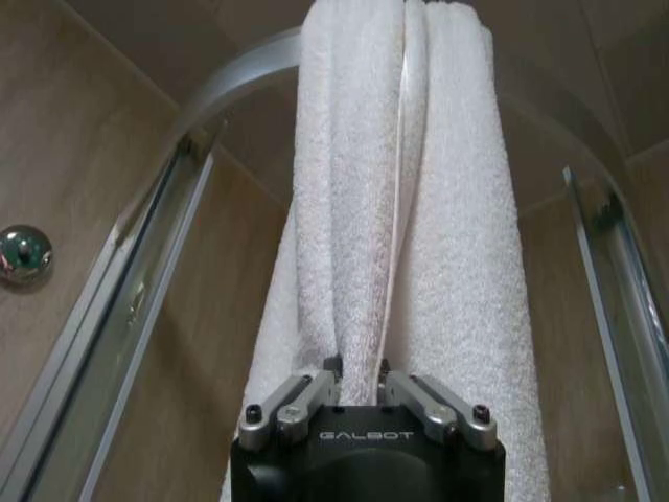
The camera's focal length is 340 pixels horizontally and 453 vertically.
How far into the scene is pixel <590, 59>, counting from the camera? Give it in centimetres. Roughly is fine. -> That's 74 cm.
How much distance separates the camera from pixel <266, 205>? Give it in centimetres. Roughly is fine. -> The depth is 109 cm.
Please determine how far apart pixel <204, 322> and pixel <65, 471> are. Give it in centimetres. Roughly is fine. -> I'd say 55 cm.
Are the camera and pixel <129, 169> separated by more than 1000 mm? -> no
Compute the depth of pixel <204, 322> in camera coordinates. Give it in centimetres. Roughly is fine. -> Around 86 cm.
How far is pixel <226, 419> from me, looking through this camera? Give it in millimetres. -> 846 mm.
